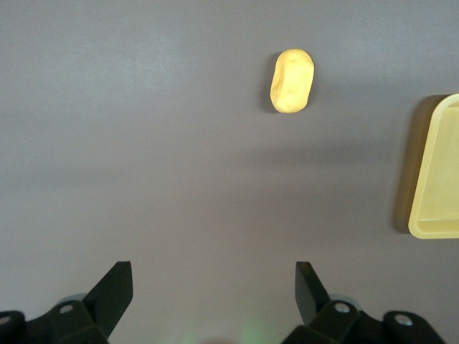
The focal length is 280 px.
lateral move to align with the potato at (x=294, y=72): Right by 10 cm.
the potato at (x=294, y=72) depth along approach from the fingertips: 23 cm.
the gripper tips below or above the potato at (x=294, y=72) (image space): Below.
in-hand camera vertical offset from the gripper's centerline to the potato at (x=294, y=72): Up by 18 cm.
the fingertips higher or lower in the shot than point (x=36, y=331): Higher.
